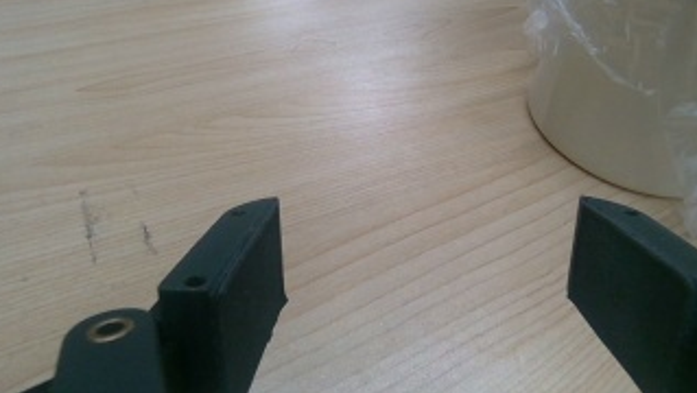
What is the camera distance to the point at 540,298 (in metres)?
0.199

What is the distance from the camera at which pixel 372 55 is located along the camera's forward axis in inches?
12.67

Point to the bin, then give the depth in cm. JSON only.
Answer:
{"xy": [612, 105], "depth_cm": 22.1}

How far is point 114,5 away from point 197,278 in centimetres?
33.6

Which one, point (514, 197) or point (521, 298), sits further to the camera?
point (514, 197)

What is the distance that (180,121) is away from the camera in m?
0.261

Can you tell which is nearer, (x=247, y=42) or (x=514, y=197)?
(x=514, y=197)

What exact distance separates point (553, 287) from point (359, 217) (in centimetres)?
9.3

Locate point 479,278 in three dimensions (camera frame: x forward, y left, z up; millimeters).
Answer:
(204, -58, -36)

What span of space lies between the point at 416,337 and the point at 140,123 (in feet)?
0.594

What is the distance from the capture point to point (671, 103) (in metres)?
0.203

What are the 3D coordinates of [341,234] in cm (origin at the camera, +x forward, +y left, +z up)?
(21.6, 0.3, -1.7)

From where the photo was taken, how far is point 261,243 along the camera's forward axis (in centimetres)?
8.7

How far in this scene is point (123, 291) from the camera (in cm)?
19.0

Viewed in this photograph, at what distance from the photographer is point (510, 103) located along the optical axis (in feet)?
0.973

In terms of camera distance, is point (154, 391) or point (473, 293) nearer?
point (154, 391)

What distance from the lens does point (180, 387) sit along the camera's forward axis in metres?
0.072

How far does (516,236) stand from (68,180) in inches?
8.34
